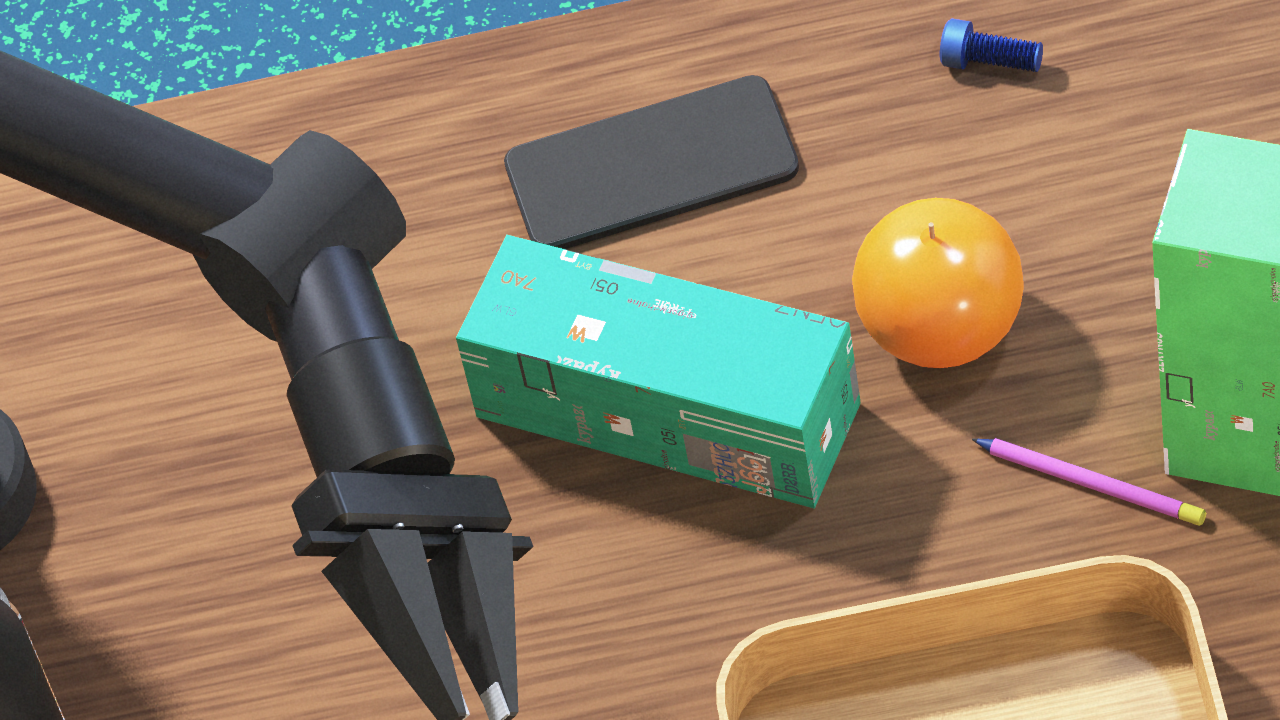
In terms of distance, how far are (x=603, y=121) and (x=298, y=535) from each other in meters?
0.28

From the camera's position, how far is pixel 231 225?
7.081ft

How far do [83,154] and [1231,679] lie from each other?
589mm

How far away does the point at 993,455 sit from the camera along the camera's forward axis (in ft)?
7.77

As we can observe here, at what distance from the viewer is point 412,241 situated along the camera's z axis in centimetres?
248.3

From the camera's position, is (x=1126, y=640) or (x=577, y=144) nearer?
(x=1126, y=640)

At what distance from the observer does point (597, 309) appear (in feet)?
7.74

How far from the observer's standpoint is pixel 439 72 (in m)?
2.54

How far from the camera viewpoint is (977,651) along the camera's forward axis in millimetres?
2303

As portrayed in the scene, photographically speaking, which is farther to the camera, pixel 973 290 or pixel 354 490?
pixel 973 290

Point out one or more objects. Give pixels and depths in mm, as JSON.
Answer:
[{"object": "phone", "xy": [651, 163], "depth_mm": 2483}, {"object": "bolt", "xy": [986, 48], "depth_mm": 2487}]

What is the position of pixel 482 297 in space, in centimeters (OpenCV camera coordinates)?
(-7.7, -3.0, 237.0)

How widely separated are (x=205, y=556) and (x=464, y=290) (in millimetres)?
195

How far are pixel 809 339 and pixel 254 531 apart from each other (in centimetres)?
29.2

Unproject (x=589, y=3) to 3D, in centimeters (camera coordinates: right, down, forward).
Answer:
(-3.8, -26.5, 363.1)

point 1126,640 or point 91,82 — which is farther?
point 91,82

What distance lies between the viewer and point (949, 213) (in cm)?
236.1

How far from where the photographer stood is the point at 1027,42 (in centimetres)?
249.0
